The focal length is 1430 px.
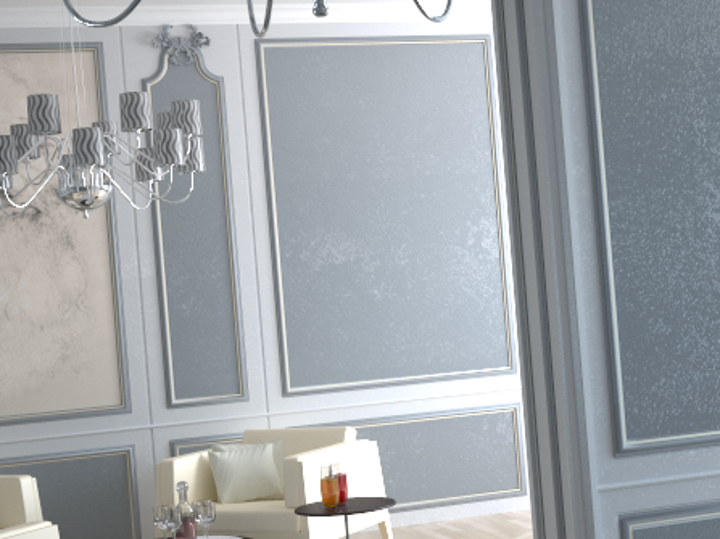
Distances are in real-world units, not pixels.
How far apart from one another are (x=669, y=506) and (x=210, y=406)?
3701mm

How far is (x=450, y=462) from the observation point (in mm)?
7571

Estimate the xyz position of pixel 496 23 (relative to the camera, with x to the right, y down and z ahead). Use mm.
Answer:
(395, -708, 4096)

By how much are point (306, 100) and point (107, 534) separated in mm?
2411

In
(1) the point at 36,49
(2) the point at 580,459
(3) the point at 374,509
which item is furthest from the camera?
(1) the point at 36,49

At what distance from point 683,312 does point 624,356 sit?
22 centimetres

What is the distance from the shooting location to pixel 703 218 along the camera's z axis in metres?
3.97

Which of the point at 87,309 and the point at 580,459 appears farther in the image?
the point at 87,309

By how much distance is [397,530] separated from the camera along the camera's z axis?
7.39 metres

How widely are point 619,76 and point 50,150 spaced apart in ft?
12.7

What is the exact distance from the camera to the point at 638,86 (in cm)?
393

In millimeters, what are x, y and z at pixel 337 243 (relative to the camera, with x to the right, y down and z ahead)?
(-114, -134, 7455)

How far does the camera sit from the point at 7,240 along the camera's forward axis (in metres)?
7.02

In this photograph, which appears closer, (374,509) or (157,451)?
(374,509)

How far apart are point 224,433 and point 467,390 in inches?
51.9

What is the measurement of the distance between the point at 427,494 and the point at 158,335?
1.65 metres

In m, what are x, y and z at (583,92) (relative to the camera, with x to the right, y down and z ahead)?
(0.61, -0.49, 3.89)

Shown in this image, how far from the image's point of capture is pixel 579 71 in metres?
3.89

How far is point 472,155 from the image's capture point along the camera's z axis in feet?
25.2

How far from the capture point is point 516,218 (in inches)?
161

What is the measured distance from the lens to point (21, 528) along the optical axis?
15.8ft

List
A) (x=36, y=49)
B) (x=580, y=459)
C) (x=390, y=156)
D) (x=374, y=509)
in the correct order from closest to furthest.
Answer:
1. (x=580, y=459)
2. (x=374, y=509)
3. (x=36, y=49)
4. (x=390, y=156)
